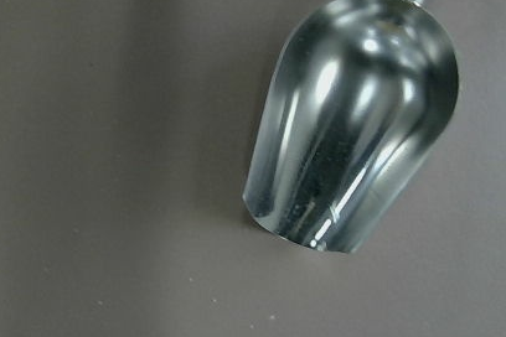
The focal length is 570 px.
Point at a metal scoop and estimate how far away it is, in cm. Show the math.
Pixel: (363, 92)
Endpoints: (304, 21), (456, 67)
Span in the image = √((456 − 304)² + (67 − 21)²) = 159 px
Actual span ≈ 8.4 cm
Distance = focal length × actual span / span in the image = 570 × 8.4 / 159 = 30.1 cm
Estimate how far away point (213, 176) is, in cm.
33.7
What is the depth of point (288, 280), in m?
0.339
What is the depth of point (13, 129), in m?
0.332
